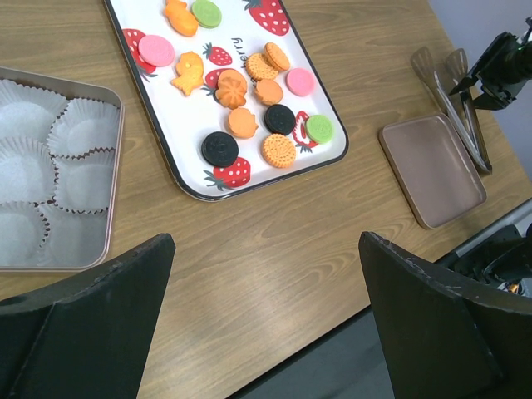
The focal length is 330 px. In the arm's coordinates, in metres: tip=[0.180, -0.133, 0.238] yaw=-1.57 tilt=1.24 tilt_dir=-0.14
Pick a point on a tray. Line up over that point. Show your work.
Tray: at (183, 116)
Going straight down, the gripper lands at: (188, 284)
Error right in the image ≈ -0.024 m
Error up in the image ≈ 0.206 m
Image right, in the arm's axes = (cos(yaw), sin(yaw)) = (cos(-1.57), sin(-1.57)) = (0.001, -1.000)
Image up, in the arm's axes = (-sin(yaw), cos(yaw)) = (1.000, 0.001)
Move = error right * image right + error up * image up = -0.024 * (0.001, -1.000) + 0.206 * (1.000, 0.001) = (0.206, 0.024) m
Goal = tip + move = (0.180, -0.133) + (0.206, 0.024) = (0.386, -0.109) m
Length of the move = sqrt(0.206^2 + 0.024^2) = 0.207 m
Lined up already (within 0.02 m)? 0.207 >= 0.02, so no
